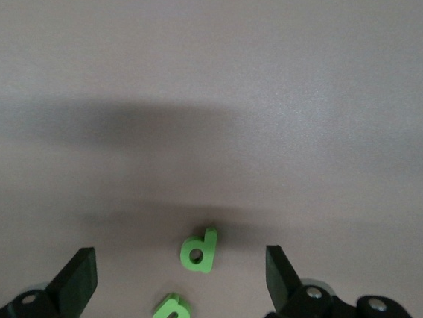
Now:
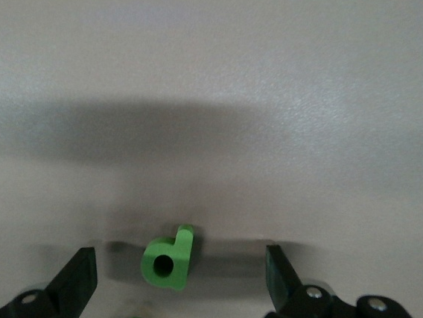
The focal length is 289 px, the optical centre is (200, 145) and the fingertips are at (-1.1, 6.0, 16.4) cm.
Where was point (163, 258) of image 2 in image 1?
[196, 251]
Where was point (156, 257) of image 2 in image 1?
[191, 250]
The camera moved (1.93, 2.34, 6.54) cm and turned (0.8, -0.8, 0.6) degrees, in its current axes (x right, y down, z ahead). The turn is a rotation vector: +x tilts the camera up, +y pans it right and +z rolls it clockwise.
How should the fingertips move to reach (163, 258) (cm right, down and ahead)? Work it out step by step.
Match in image 1: (196, 251)
Lens distortion: small
Corrected for the turn = (196, 251) rotated by (-0.8, 0.8, -0.6) degrees = (201, 256)
Disparity in x = 201 − 163 = 38 px
Pixels from centre = 201 − 200 = 1 px
Depth = (focal length × move right − pixels from centre × move ahead) ÷ disparity = (289 × 1.93 − 1 × 6.54) ÷ 38 = (557.77 − 6.54) ÷ 38 = 551.23 ÷ 38 = 14.5 cm
Right of the camera = (x − centre x) × depth ÷ focal length = (163 − 200) × 14.5 ÷ 289 = -1.9 cm
Down from the camera = (y − centre y) × depth ÷ focal length = (258 − 145) × 14.5 ÷ 289 = 5.7 cm
Offset = (right, down, depth) − fingertips = (-1.9, 5.7, 14.5) − (-1.1, 6.0, 16.4) = (-0.8, -0.3, -1.9) cm
Would closing now pinch that exact spot? yes
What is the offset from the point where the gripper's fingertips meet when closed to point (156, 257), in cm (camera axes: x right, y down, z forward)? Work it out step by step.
Match in image 1: (191, 250)
Lens distortion: small
Corrected for the turn = (191, 250) rotated by (-0.8, 0.8, -0.6) degrees = (196, 255)
Disparity in x = 196 − 156 = 40 px
Pixels from centre = 196 − 200 = -4 px
Depth = (focal length × move right − pixels from centre × move ahead) ÷ disparity = (289 × 1.93 − (-4) × 6.54) ÷ 40 = (557.77 − (-26.16)) ÷ 40 = 583.93 ÷ 40 = 14.6 cm
Right of the camera = (x − centre x) × depth ÷ focal length = (156 − 200) × 14.6 ÷ 289 = -2.2 cm
Down from the camera = (y − centre y) × depth ÷ focal length = (257 − 145) × 14.6 ÷ 289 = 5.7 cm
Offset = (right, down, depth) − fingertips = (-2.2, 5.7, 14.6) − (-1.1, 6.0, 16.4) = (-1.1, -0.3, -1.8) cm
Would closing now pinch that exact spot? yes
